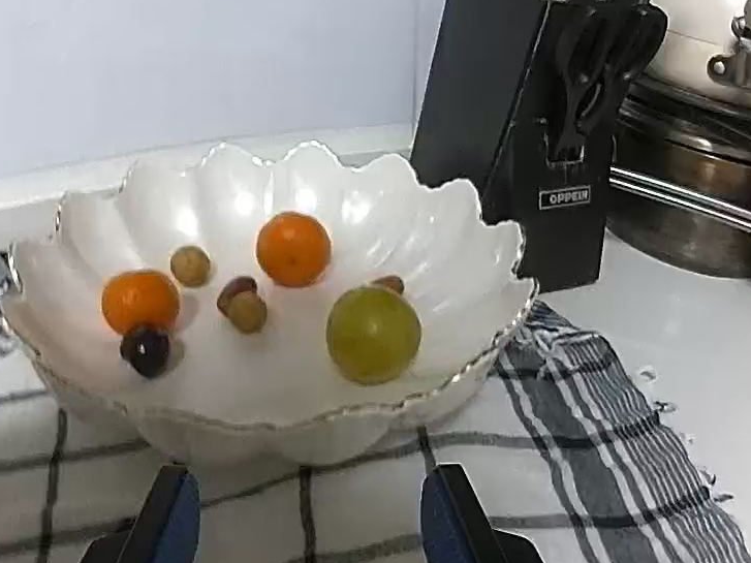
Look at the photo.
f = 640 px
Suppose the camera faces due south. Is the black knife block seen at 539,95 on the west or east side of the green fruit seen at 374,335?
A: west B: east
A
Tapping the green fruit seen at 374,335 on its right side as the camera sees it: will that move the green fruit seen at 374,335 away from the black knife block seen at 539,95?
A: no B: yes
B
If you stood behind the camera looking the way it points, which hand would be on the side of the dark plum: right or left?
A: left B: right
A
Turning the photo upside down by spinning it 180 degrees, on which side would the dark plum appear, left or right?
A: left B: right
B
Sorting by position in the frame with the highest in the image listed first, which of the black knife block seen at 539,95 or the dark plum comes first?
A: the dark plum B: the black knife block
B
